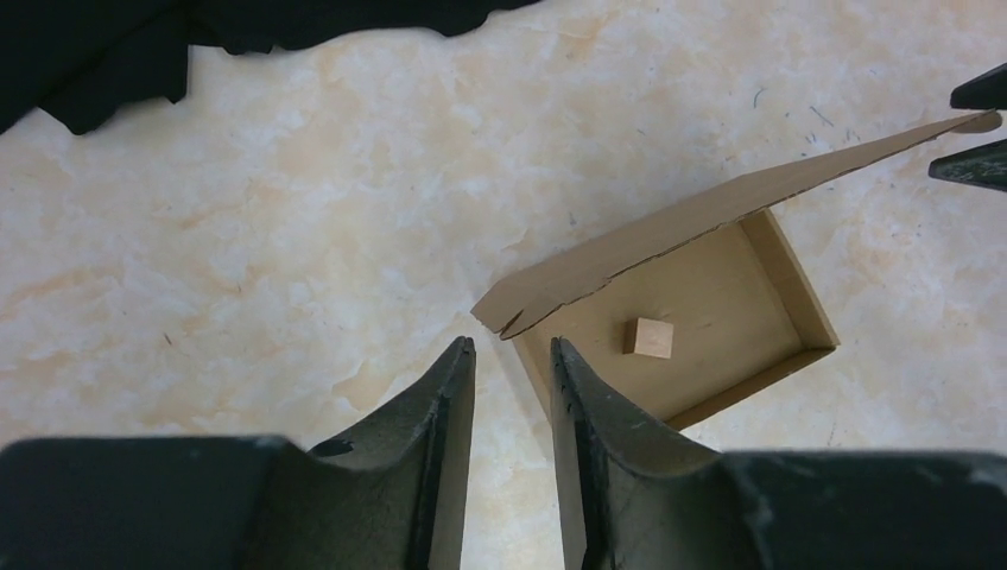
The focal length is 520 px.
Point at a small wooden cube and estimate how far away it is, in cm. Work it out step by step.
Pixel: (648, 333)
Endpoints: (624, 334), (671, 340)
Apparent size = sqrt((671 - 624)^2 + (340 - 334)^2) = 47 px
Real size: about 3.1 cm
Depth = focal length * real size / apparent size = 520 * 3.1 / 47 = 34.3 cm
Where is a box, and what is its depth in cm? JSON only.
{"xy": [694, 270], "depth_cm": 37.8}
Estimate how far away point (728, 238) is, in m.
0.384
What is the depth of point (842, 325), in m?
0.381
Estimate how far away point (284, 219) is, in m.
0.361
